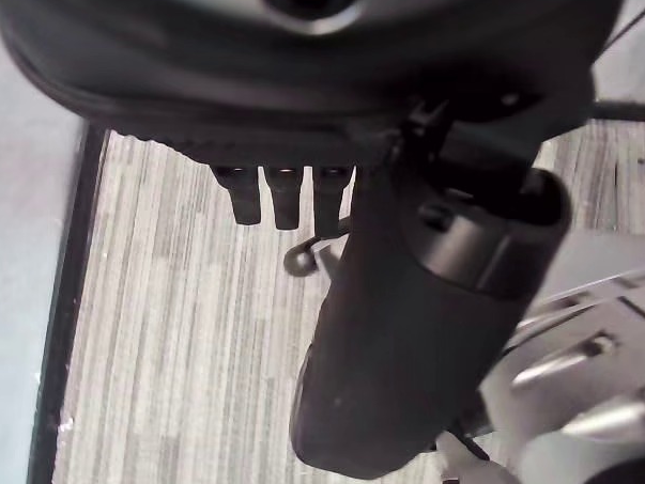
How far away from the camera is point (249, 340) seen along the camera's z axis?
0.65 meters

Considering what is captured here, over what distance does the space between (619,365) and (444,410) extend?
0.308 ft

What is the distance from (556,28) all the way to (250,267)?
0.66 meters

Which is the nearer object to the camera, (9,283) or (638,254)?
(638,254)

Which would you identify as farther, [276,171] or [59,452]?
[59,452]

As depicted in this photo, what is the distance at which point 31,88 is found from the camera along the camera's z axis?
56.7 cm

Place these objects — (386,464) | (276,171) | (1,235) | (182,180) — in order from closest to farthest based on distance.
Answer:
(386,464)
(276,171)
(1,235)
(182,180)

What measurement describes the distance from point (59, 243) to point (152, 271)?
0.19 m

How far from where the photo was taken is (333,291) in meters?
0.08

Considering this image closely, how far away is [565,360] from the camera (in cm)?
12.2

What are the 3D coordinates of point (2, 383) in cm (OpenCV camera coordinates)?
(-56.1, 24.8, 55.0)

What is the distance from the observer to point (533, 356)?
0.423 ft

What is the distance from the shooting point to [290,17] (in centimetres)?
4.0

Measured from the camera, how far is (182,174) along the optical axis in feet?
2.30

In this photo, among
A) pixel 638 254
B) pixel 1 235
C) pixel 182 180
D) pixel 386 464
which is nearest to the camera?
pixel 386 464

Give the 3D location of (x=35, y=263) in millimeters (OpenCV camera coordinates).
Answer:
(-545, 41, 606)

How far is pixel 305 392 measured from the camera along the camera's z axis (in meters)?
0.09

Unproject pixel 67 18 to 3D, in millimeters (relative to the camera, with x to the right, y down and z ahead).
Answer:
(-32, -28, 41)

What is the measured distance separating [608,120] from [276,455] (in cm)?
94.6

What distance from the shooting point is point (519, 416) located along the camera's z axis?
0.12 metres

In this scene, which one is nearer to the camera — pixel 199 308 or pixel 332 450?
pixel 332 450

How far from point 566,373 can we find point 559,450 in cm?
2.6

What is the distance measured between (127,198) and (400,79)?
0.79 meters
